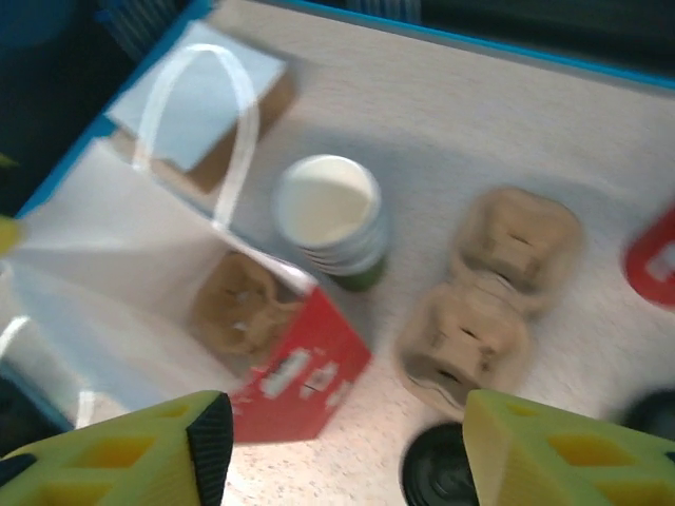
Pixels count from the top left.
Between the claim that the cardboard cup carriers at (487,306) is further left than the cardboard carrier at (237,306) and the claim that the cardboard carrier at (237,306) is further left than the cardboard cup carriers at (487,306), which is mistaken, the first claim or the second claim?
The first claim

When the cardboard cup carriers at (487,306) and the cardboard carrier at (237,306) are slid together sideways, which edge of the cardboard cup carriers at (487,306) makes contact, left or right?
Left

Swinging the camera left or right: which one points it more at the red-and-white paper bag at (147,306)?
Left

